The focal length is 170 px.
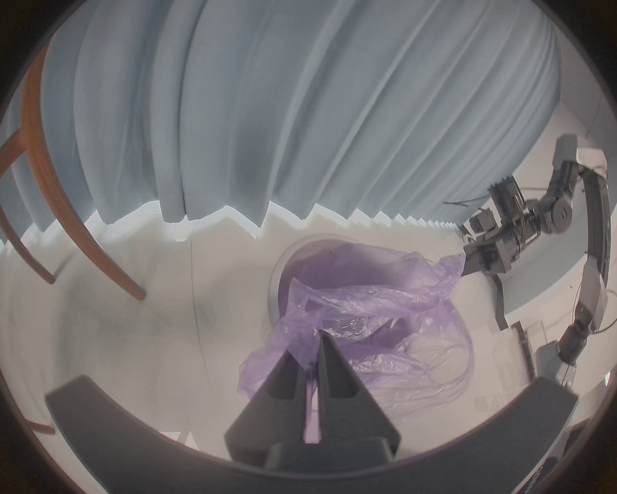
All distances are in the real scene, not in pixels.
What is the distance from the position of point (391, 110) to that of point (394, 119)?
3.0 centimetres

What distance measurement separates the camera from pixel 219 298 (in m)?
0.35

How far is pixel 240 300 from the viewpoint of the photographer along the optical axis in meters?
0.37

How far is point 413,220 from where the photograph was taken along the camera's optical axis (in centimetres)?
109.7

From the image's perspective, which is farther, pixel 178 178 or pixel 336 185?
pixel 336 185

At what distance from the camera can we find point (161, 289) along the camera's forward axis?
0.30 metres

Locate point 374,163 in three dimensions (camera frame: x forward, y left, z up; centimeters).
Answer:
(51.0, -22.5, 28.6)

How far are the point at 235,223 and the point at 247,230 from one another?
0.04 metres

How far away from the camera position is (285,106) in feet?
0.83

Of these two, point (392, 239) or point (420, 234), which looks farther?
point (420, 234)

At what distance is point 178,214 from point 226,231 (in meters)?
0.15

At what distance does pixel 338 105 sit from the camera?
0.33 meters

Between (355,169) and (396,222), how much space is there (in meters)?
0.57

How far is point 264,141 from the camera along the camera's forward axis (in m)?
0.32

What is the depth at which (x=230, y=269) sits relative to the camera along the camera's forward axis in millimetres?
409

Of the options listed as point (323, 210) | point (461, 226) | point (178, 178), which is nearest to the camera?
point (178, 178)

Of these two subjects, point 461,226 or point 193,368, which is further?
point 461,226

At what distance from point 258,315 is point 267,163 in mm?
353

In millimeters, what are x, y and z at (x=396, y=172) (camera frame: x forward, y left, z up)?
(600, -360, 309)

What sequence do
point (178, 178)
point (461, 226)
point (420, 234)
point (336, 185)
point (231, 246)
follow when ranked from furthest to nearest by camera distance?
point (461, 226)
point (420, 234)
point (336, 185)
point (231, 246)
point (178, 178)

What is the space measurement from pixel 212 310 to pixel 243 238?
0.23m

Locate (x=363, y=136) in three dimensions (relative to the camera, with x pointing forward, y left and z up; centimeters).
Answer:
(46.2, -17.6, 35.8)

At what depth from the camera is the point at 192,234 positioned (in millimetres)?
412
